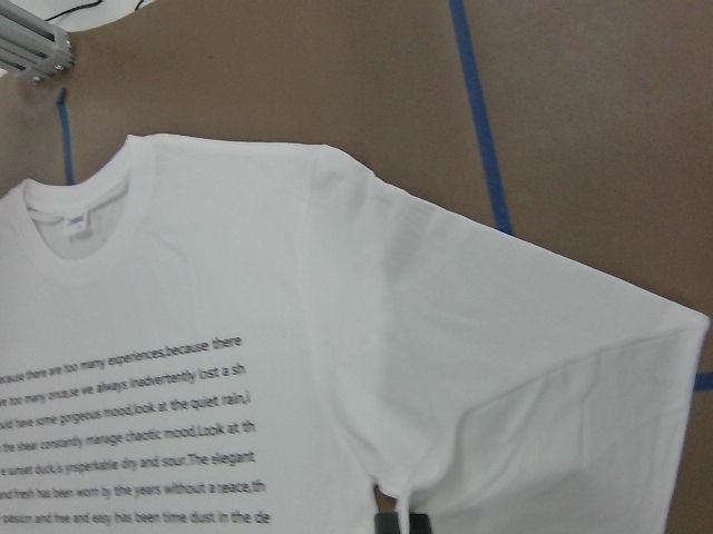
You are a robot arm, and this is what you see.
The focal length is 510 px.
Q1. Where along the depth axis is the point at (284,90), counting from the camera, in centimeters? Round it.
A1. 43 cm or so.

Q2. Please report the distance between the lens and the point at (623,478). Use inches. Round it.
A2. Roughly 12 in.

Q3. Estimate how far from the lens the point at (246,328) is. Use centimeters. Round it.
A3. Somewhere near 42 cm.

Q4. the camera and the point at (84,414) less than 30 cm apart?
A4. Nope.

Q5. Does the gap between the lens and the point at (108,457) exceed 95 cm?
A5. Nope.

